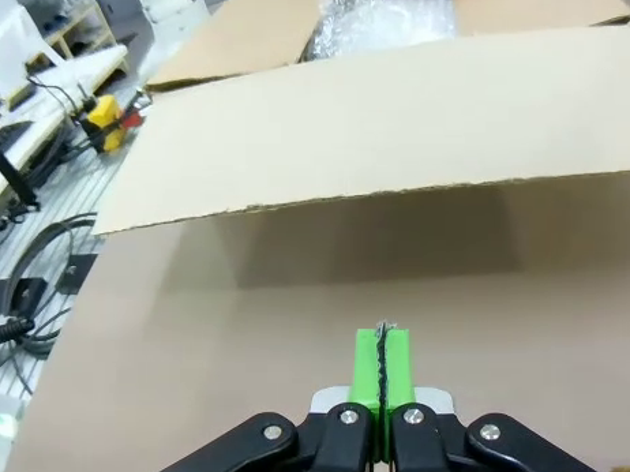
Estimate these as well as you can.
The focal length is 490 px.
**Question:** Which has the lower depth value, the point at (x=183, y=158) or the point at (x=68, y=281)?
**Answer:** the point at (x=183, y=158)

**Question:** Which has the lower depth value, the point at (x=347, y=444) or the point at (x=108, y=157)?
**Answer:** the point at (x=347, y=444)

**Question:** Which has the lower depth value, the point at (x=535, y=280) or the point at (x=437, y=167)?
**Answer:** the point at (x=437, y=167)

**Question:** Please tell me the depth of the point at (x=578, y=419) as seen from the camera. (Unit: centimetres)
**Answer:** around 20.5 centimeters

